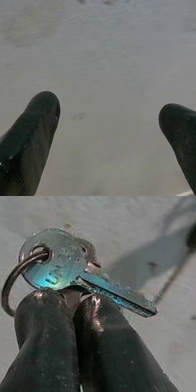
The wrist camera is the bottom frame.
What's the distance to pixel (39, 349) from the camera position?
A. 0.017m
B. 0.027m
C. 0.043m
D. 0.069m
D
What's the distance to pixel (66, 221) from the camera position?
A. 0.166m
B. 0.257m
B
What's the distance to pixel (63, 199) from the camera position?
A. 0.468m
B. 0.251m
B
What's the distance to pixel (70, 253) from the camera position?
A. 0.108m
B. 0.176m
A
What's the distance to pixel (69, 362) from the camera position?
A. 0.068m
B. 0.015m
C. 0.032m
A
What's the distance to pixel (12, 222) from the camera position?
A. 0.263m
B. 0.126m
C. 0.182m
A
